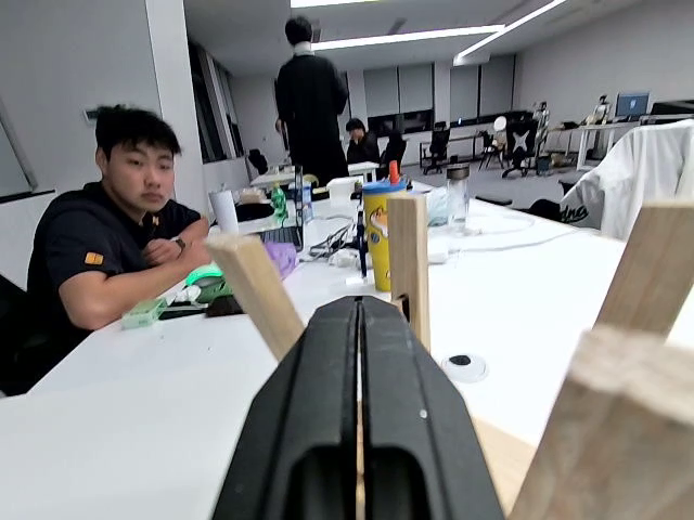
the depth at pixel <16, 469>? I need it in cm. 35.5 cm.
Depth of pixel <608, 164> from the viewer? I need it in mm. 1236 mm.
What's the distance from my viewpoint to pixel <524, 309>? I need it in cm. 54.1 cm.
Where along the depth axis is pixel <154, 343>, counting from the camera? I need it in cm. 59.2 cm.
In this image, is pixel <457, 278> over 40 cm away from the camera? Yes.
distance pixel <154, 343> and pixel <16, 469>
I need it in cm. 25.7 cm.
